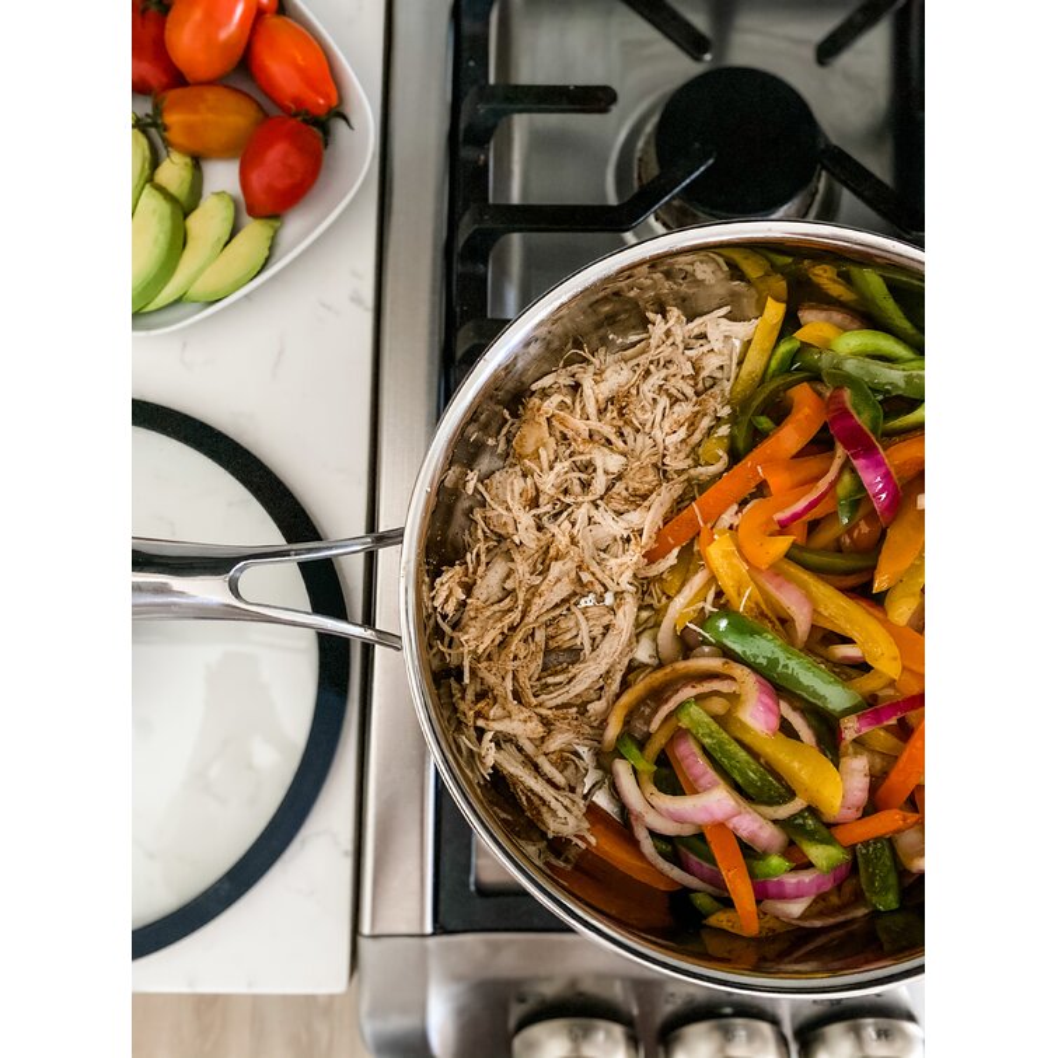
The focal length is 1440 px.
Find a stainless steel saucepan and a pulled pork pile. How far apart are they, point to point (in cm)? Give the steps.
Stainless steel saucepan: at (442, 547), depth ≈ 58.0 cm
Pulled pork pile: at (575, 551), depth ≈ 58.8 cm
Gap across the image ≈ 5.4 cm
Depth gap = 58.8 - 58.0 = 0.8 cm
Straight-line distance = √(gap across the image² + depth gap²) = √(5.4² + 0.8²) = 5.5 cm
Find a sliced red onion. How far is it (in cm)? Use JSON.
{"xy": [863, 454], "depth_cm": 56.0}
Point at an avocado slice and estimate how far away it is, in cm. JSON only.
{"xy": [154, 243], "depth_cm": 62.5}
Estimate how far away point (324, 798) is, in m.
0.636
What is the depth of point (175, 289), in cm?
63.7
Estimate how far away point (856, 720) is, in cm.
57.1
